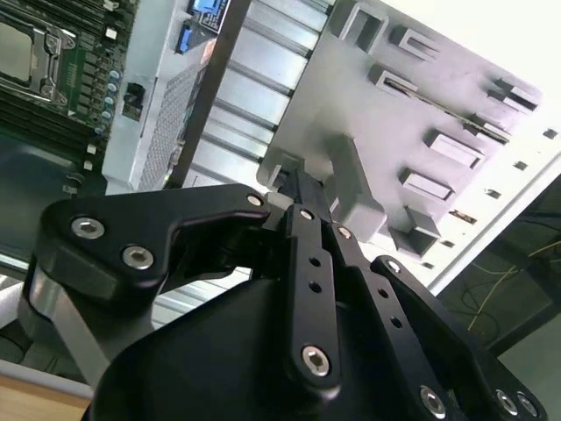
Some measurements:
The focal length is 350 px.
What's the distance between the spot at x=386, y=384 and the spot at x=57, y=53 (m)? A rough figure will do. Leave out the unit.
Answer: 0.37
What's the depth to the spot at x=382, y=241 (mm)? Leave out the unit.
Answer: 435
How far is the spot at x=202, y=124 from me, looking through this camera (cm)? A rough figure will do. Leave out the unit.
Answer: 34
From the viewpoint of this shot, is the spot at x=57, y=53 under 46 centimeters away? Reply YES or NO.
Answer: YES
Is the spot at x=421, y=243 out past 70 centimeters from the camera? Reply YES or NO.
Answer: NO
